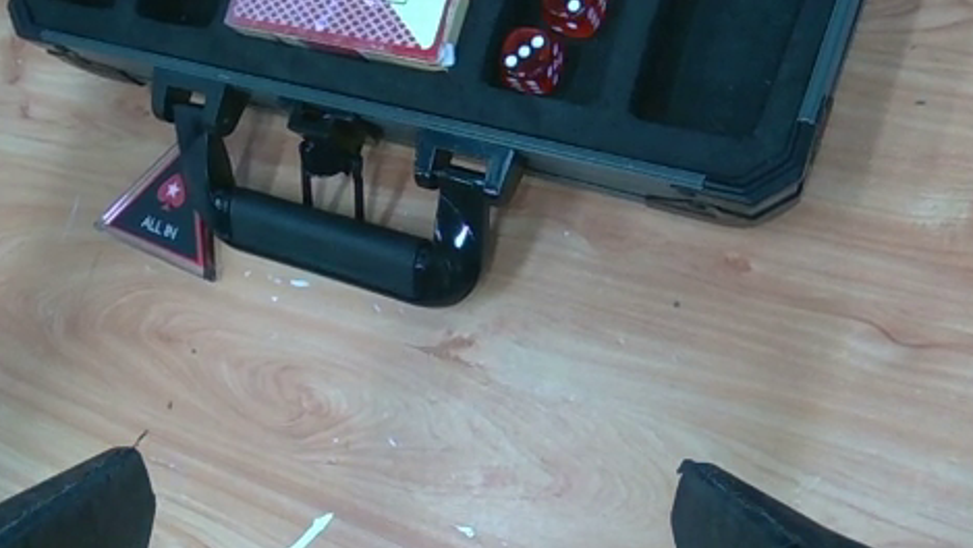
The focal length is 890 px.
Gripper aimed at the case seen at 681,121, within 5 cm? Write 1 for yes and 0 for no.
0
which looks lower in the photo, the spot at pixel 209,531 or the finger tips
The spot at pixel 209,531.
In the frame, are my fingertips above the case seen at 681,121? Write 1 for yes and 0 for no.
0.
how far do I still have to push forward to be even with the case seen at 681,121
16.9 cm.
